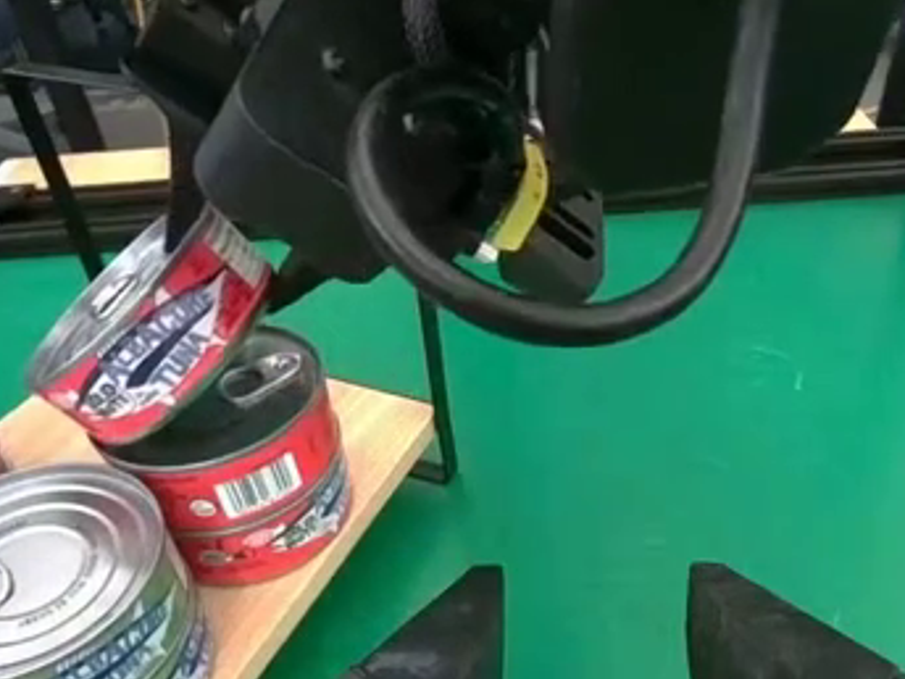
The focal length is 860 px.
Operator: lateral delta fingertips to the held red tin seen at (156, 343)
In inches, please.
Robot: Roughly 5 in left.
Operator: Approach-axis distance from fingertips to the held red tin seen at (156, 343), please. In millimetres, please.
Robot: 156 mm.
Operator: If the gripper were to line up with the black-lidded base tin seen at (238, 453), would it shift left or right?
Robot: For the black-lidded base tin seen at (238, 453), it's left.
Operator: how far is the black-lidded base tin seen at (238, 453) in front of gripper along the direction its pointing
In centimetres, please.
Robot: About 17 cm along the axis.
